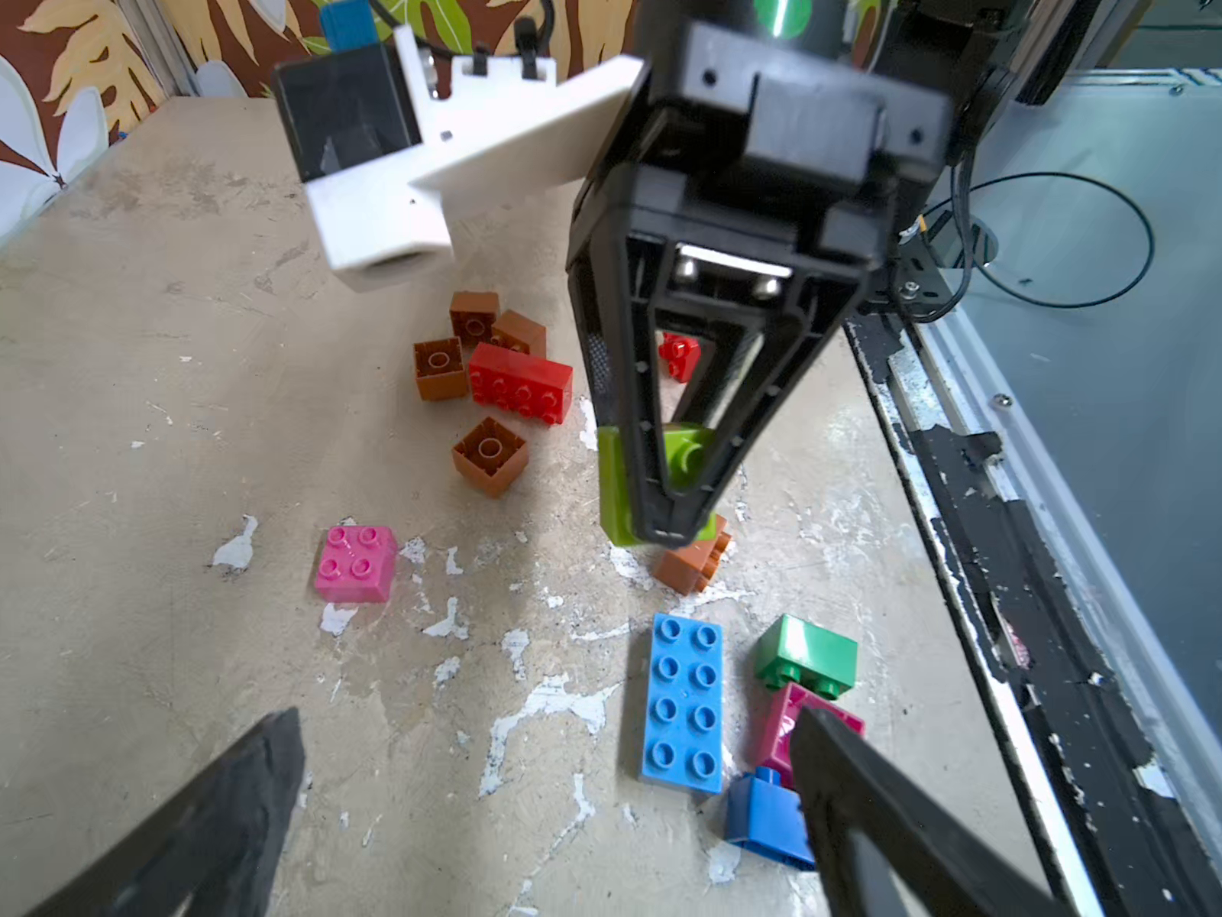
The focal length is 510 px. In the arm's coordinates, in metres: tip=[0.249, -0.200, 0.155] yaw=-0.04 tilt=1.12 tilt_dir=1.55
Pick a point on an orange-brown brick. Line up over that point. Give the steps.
Orange-brown brick: pixel (687, 568)
Where the gripper would land: (567, 809)
Gap right in the image: about 0.061 m
Gap up in the image: about 0.088 m
Image right, in the arm's axes = (cos(yaw), sin(yaw)) = (cos(-0.04), sin(-0.04)) = (0.999, -0.040)
Image up, in the arm's axes = (-sin(yaw), cos(yaw)) = (0.040, 0.999)
Move = gap right * image right + gap up * image up = 0.061 * (0.999, -0.040) + 0.088 * (0.040, 0.999) = (0.064, 0.085) m
Goal = tip + move = (0.249, -0.200) + (0.064, 0.085) = (0.313, -0.115) m
Length of the move = sqrt(0.064^2 + 0.085^2) = 0.106 m
Lined up before moving (within 0.02 m)? 0.106 >= 0.02, so no
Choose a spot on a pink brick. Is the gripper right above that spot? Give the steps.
Pink brick: pixel (356, 565)
Where the gripper would land: (567, 809)
Gap right in the image: about -0.101 m
Gap up in the image: about 0.093 m
Image right, in the arm's axes = (cos(yaw), sin(yaw)) = (cos(-0.04), sin(-0.04)) = (0.999, -0.040)
Image up, in the arm's axes = (-sin(yaw), cos(yaw)) = (0.040, 0.999)
Move = gap right * image right + gap up * image up = -0.101 * (0.999, -0.040) + 0.093 * (0.040, 0.999) = (-0.097, 0.097) m
Goal = tip + move = (0.249, -0.200) + (-0.097, 0.097) = (0.152, -0.103) m
Length of the move = sqrt((-0.097)^2 + 0.097^2) = 0.137 m
Lined up (within 0.02 m)? 0.137 >= 0.02, so no
